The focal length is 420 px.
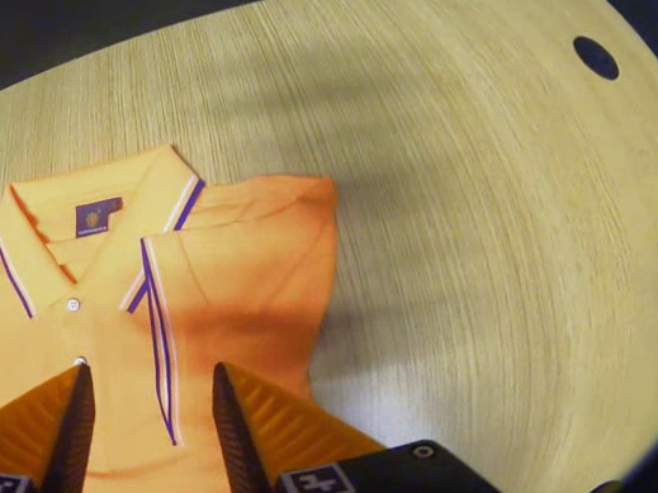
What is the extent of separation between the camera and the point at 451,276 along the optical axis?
24.1cm

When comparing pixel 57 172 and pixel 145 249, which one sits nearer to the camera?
pixel 145 249

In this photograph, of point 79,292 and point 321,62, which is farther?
point 321,62

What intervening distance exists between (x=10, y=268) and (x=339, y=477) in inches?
10.27

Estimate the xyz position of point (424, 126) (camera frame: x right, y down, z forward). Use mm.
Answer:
(72, -87, 269)

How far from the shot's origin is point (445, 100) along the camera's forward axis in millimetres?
277

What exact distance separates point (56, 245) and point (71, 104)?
0.491 ft

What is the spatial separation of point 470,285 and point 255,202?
0.479 feet

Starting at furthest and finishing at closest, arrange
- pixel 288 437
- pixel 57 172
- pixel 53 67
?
pixel 53 67
pixel 57 172
pixel 288 437

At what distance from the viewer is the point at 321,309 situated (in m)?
0.228

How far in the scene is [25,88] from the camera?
0.912ft

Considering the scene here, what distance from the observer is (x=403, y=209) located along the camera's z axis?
25.2 cm

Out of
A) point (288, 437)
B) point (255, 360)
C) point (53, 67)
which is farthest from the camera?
point (53, 67)

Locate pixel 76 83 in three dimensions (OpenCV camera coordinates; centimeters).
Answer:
(-20.9, -16.6, 27.9)

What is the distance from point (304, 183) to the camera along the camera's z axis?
0.807ft

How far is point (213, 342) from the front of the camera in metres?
0.218

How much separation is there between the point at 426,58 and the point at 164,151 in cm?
22.0

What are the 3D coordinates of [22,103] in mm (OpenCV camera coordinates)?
(-270, -152, 272)

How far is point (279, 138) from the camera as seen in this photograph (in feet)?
0.874

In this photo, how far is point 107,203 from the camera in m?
0.239

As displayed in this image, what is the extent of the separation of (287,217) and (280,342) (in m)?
0.080

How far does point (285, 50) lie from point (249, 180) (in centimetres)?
13.5

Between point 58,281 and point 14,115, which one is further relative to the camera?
point 14,115
